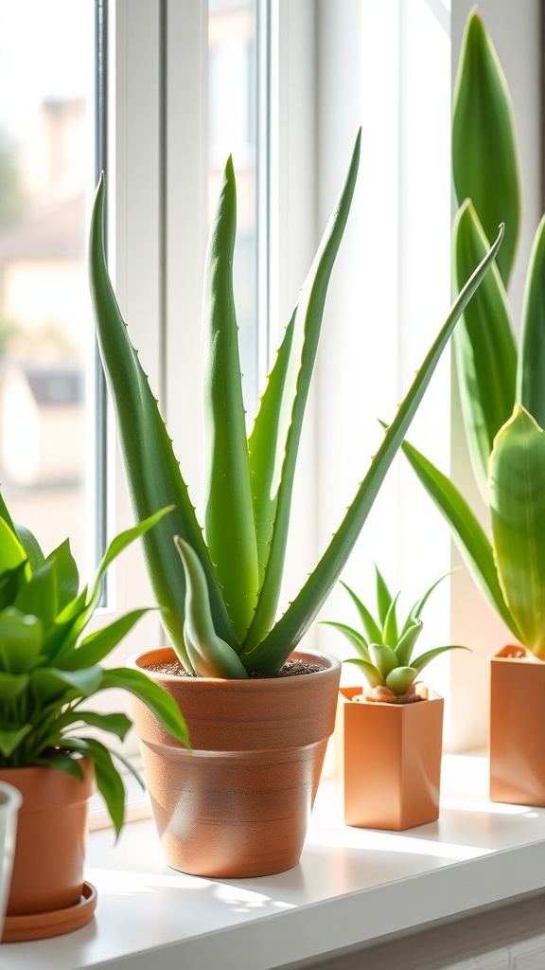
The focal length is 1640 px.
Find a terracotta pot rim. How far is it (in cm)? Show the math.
Location: (231, 682)
Opposite edges: (126, 664), (338, 669)
Size in pixels = sqrt((338 - 126)^2 + (669 - 664)^2) = 212 px
Real size ≈ 15.3 cm
Distance from the camera = focal length * real size / size in pixels = 1640 * 15.3 / 212 = 118.4 cm
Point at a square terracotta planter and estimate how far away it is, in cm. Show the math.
Location: (392, 762)
Opposite edges: (390, 829), (393, 704)
Size in pixels = sqrt((393 - 390)^2 + (829 - 704)^2) = 125 px
Real size ≈ 9.5 cm
Distance from the camera = focal length * real size / size in pixels = 1640 * 9.5 / 125 = 124.6 cm
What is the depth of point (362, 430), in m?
1.50
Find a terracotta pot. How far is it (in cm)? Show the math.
Location: (237, 766)
Opposite edges: (196, 873), (297, 652)
Size in pixels = sqrt((297 - 196)^2 + (873 - 652)^2) = 243 px
Real size ≈ 16.7 cm
Distance from the camera = focal length * real size / size in pixels = 1640 * 16.7 / 243 = 112.7 cm
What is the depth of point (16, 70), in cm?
133.4
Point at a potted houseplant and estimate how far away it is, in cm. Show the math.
Location: (236, 571)
Opposite edges: (230, 164), (236, 874)
Size in pixels = sqrt((236 - 230)^2 + (874 - 164)^2) = 710 px
Real size ≈ 48.9 cm
Distance from the camera = focal length * real size / size in pixels = 1640 * 48.9 / 710 = 113.0 cm
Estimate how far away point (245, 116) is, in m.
1.49
